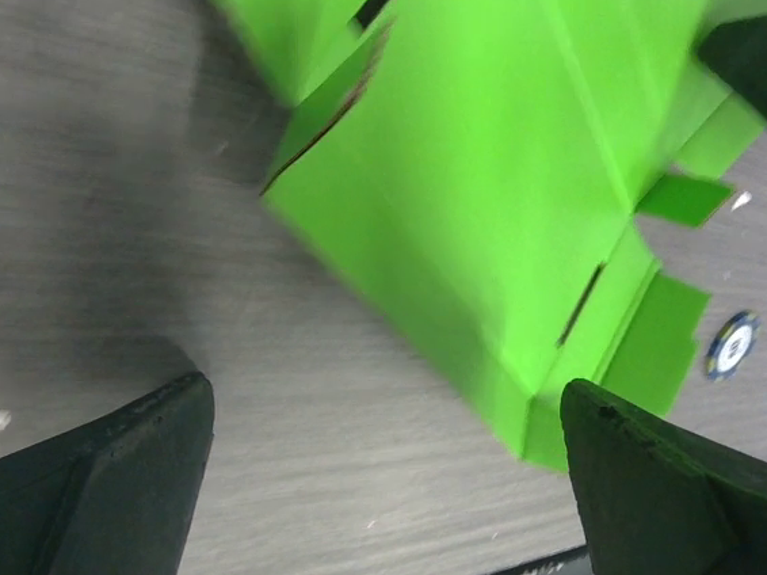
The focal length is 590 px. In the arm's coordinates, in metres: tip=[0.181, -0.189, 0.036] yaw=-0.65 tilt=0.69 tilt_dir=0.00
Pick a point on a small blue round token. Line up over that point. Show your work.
Small blue round token: at (735, 339)
Where the gripper would land: (336, 347)
Error right in the image ≈ 0.223 m
Error up in the image ≈ -0.063 m
Image right, in the arm's axes = (cos(yaw), sin(yaw)) = (cos(-0.65), sin(-0.65)) = (0.796, -0.605)
Image up, in the arm's axes = (-sin(yaw), cos(yaw)) = (0.605, 0.796)
Move = error right * image right + error up * image up = 0.223 * (0.796, -0.605) + (-0.063) * (0.605, 0.796) = (0.139, -0.185) m
Goal = tip + move = (0.181, -0.189) + (0.139, -0.185) = (0.320, -0.374) m
Distance to move = sqrt(0.139^2 + (-0.185)^2) = 0.231 m
Lined up before moving (within 0.02 m)? 0.231 >= 0.02, so no
